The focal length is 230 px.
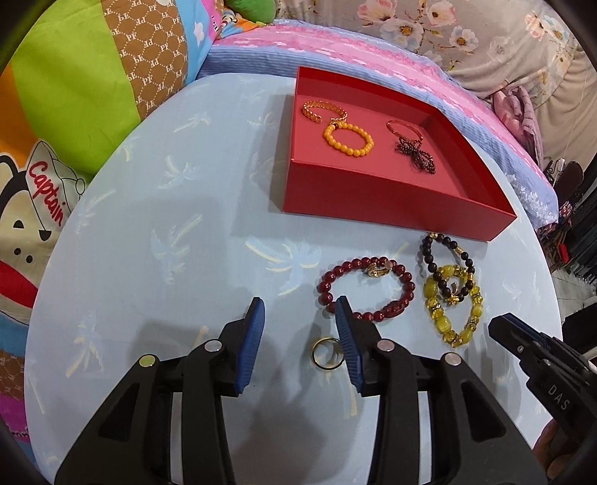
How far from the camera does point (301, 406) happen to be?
0.106 m

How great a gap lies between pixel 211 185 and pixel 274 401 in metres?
0.164

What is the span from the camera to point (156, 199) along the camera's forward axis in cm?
16.0

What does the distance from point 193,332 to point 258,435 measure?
0.235 ft

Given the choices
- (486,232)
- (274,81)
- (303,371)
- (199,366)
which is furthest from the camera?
(274,81)

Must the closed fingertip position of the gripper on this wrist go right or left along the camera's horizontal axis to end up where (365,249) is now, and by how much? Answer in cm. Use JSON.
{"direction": "right", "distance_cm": 5.1}

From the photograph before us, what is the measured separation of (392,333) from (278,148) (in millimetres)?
192

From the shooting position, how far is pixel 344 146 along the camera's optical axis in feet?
0.729

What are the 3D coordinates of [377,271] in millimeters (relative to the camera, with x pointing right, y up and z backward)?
(56, -20, -158)

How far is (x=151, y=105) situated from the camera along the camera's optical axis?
233 millimetres

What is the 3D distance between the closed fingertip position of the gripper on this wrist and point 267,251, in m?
0.043

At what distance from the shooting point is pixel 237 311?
0.130m

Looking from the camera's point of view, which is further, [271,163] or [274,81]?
[274,81]

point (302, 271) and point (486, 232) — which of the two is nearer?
point (302, 271)

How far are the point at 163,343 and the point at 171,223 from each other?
8.6 cm

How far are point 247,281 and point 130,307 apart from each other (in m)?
0.082

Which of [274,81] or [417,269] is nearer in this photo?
[417,269]

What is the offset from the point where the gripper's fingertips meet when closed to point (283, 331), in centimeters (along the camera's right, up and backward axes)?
(-0.9, -1.8, 0.2)

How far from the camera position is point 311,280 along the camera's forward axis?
0.487 ft

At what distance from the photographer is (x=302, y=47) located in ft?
1.268

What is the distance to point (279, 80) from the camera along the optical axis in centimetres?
32.9

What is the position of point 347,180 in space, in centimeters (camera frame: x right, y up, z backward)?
(3.1, 4.0, -14.0)

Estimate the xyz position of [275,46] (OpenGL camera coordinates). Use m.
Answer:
(-0.050, 0.428, -0.363)

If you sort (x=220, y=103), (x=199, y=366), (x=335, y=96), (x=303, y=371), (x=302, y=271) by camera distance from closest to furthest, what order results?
1. (x=199, y=366)
2. (x=303, y=371)
3. (x=302, y=271)
4. (x=220, y=103)
5. (x=335, y=96)

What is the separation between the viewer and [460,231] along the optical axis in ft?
0.607

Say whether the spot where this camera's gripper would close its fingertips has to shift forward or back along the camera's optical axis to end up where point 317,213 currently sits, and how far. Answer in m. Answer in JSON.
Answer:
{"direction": "forward", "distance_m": 0.041}

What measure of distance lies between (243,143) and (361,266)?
0.164m
